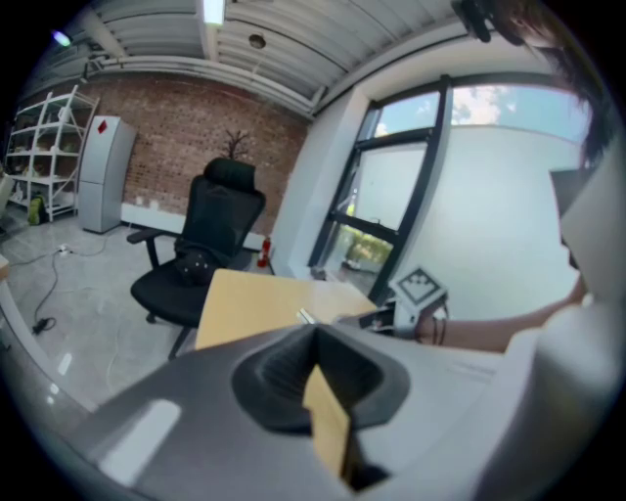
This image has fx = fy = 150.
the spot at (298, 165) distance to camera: 2.14m.
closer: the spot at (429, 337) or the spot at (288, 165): The spot at (429, 337).
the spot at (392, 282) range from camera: 0.22m.
